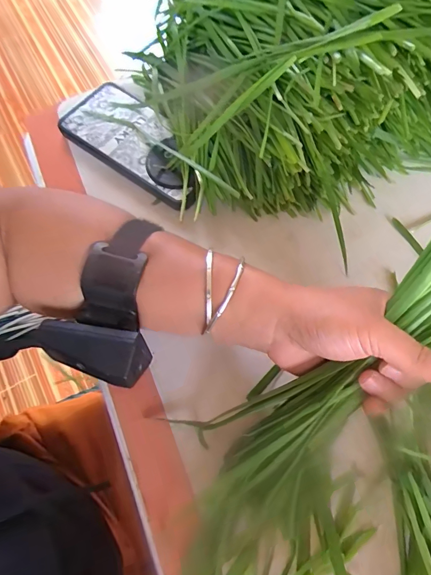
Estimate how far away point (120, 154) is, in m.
0.343
